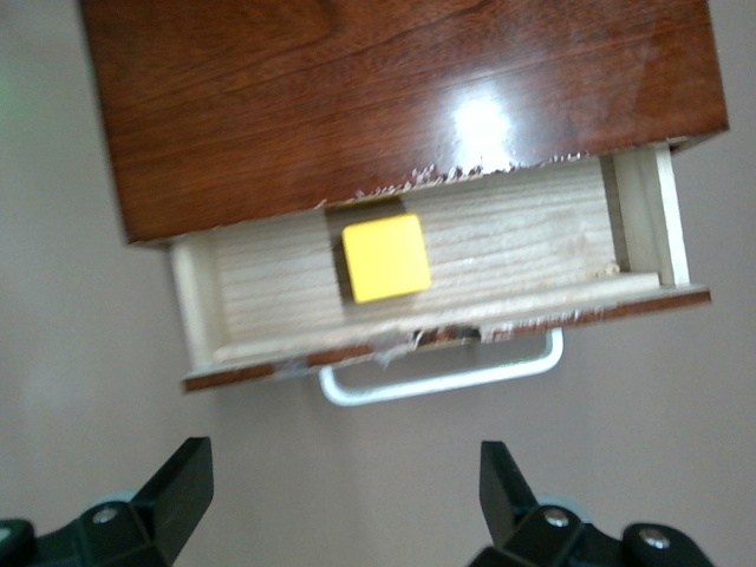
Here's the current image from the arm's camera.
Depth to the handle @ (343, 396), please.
31.1 centimeters
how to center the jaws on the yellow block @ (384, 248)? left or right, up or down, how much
right 1.4 centimeters / up 6.8 centimeters
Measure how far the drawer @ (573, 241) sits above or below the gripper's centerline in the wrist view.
up 7.1 centimeters
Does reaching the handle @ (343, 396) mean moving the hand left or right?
left
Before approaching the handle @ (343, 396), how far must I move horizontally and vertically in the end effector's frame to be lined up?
left 1.4 centimeters / down 3.3 centimeters
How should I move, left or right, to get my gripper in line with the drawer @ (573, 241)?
right
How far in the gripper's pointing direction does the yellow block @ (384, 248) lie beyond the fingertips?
13.4 centimeters
